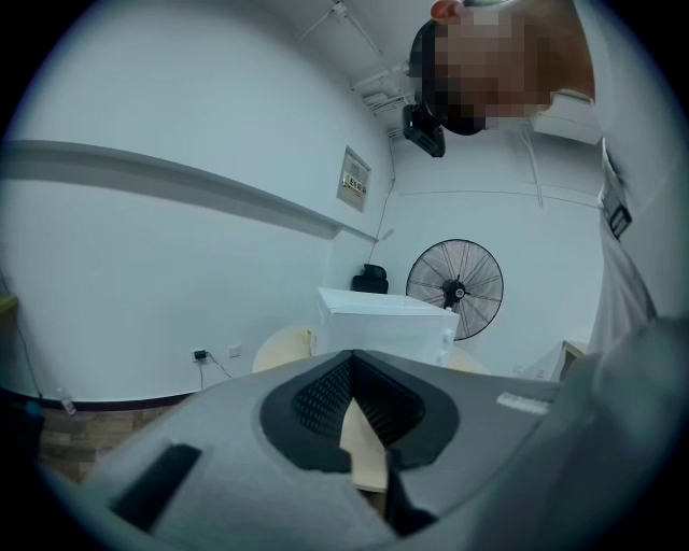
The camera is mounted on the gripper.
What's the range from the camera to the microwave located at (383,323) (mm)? 393 mm
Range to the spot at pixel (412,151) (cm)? 177.1 cm
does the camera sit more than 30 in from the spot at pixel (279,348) No
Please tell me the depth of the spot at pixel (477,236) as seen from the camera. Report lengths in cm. 138.4 cm
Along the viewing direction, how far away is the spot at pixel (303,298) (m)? 1.397 m
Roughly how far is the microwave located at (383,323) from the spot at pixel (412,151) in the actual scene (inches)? 92.7 in
